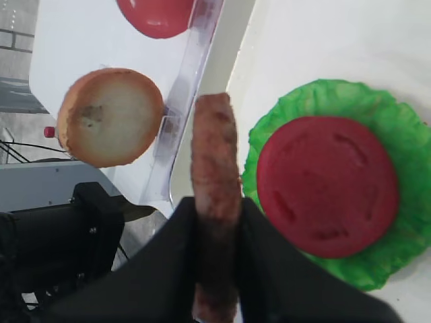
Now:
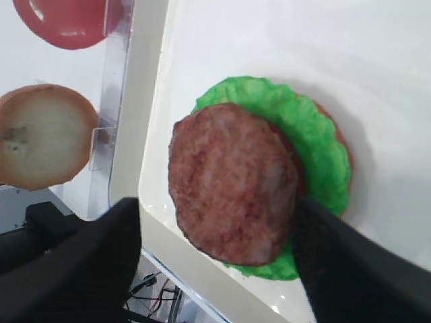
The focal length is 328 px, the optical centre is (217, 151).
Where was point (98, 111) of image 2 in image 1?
[165, 100]
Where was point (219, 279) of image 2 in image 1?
hidden
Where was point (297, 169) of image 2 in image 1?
[391, 178]
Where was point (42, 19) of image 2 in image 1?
[133, 5]
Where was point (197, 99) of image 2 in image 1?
[280, 98]
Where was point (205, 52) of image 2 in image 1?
[289, 52]
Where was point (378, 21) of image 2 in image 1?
out of view
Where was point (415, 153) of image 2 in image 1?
out of view
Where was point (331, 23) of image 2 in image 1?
out of view
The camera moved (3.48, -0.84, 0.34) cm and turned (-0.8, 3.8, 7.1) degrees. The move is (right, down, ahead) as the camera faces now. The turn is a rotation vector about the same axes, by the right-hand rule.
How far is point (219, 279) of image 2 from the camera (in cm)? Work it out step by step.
Match in image 1: hidden, so can't triangulate
Estimated depth: about 24.3 cm
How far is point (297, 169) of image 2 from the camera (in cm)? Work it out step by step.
Match in image 1: (391, 178)
Lens distortion: small
With the camera's turn undone = (391, 178) rotated by (0.8, -3.8, -7.1) degrees = (366, 153)
Shift in x = 366 - 297 = 69 px
Pixels from centre = 366 - 217 = 149 px
Depth = (focal length * move right - pixels from centre * move ahead) / shift = (328 * 3.48 - 149 * 0.34) / 69 = (1141.44 - 50.66) / 69 = 1090.78 / 69 = 15.8 cm
